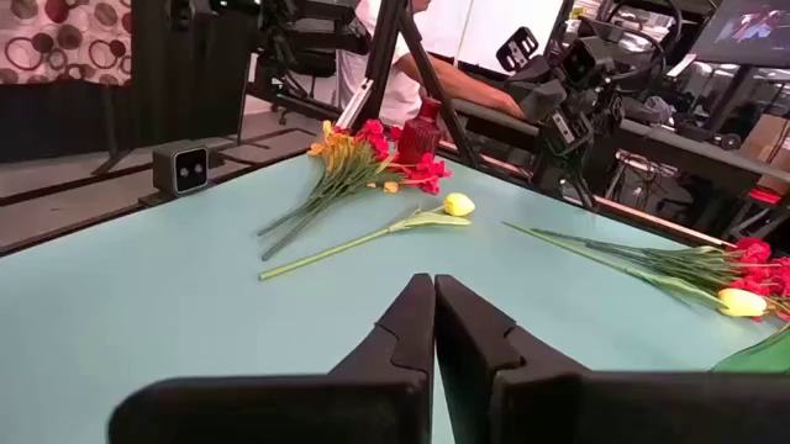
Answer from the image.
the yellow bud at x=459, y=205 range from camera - 21.1 inches
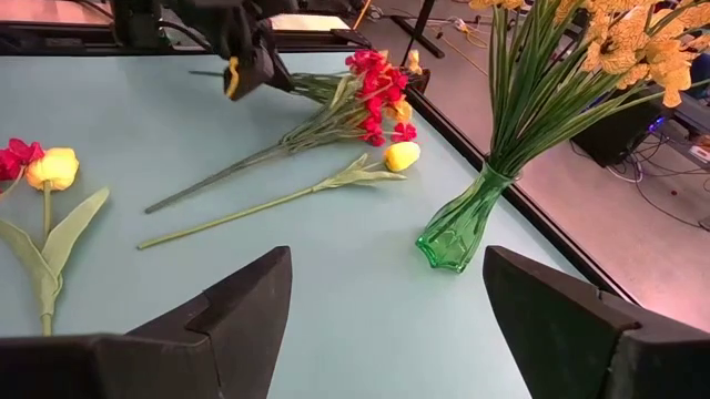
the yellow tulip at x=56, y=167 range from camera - 12.0 inches
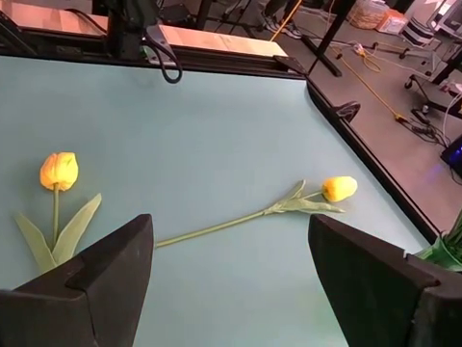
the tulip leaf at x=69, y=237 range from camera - 10.8 inches
